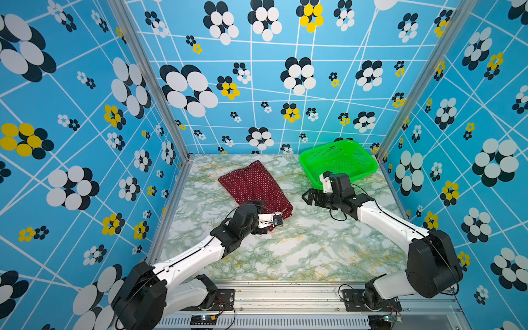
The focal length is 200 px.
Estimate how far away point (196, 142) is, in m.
1.200
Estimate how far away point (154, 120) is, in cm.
96.0
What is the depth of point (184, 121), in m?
1.083
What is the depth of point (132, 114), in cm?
80.4
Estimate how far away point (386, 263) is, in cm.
83.6
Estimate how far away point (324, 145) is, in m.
1.152
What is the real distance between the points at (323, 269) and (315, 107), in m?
0.756
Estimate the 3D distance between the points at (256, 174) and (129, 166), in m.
0.579
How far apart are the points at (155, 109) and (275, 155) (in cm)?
66.9
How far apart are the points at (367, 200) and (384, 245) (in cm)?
40.0
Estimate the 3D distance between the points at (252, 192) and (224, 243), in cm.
47.4
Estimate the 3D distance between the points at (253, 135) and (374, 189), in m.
0.723
